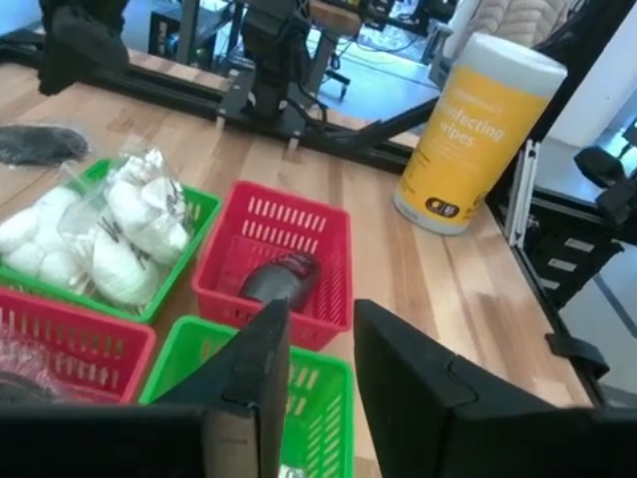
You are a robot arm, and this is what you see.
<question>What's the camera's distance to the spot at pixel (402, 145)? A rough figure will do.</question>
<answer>About 692 mm.</answer>
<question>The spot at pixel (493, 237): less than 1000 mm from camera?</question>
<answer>yes</answer>
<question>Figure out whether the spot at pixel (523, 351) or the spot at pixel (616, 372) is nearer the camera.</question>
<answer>The spot at pixel (523, 351) is closest.</answer>
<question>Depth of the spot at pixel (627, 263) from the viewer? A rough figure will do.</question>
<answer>It's 2535 mm away.</answer>
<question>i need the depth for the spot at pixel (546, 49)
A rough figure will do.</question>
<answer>Estimated at 546 mm.</answer>
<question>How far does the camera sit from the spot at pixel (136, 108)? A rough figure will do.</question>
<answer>570 mm.</answer>
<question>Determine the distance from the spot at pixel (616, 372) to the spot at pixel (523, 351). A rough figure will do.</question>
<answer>Approximately 1742 mm.</answer>
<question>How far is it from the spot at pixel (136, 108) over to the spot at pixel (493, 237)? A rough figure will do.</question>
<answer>~513 mm</answer>
